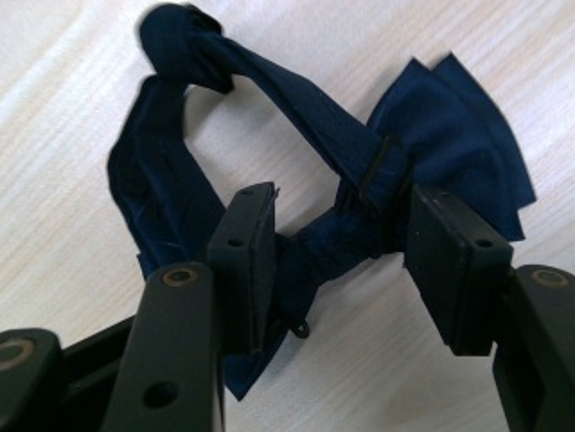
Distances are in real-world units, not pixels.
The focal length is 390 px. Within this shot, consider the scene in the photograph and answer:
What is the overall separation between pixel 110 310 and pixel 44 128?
2.48 inches

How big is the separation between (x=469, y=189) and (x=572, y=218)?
1.64 inches

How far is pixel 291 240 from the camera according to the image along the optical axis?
0.105m

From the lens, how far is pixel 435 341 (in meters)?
0.121

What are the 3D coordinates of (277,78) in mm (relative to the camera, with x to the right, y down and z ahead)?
(-2, -33, 93)

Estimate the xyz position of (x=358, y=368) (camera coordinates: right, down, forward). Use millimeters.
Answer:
(23, 50, 126)

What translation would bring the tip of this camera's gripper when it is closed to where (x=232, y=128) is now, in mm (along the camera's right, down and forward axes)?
(-29, -22, 14)

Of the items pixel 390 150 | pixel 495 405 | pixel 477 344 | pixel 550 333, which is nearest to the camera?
pixel 550 333

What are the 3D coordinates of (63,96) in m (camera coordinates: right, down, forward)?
(-0.070, -0.038, 0.128)

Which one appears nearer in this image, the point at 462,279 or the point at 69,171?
the point at 462,279

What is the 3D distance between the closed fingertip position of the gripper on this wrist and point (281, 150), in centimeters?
2.5

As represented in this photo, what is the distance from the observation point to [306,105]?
0.093 m

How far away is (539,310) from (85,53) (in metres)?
0.138

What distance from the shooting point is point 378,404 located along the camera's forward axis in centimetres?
12.7

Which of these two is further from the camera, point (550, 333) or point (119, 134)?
point (119, 134)

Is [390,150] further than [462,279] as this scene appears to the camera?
Yes

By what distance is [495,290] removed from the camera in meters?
0.071

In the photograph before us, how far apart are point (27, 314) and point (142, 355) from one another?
0.362 ft

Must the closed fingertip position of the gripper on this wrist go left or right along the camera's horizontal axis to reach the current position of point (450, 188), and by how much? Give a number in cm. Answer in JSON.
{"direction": "right", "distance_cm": 2.9}

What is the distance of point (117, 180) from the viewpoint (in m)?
0.110

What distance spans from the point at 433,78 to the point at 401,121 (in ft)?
0.048

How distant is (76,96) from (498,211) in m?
0.129

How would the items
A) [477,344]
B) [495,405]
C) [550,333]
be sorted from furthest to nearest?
1. [495,405]
2. [477,344]
3. [550,333]

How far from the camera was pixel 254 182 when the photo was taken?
0.122 m

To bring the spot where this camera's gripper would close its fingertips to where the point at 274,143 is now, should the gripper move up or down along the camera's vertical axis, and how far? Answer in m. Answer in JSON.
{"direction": "up", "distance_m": 0.018}

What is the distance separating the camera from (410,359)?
0.123 metres

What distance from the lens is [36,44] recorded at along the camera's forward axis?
0.126 metres
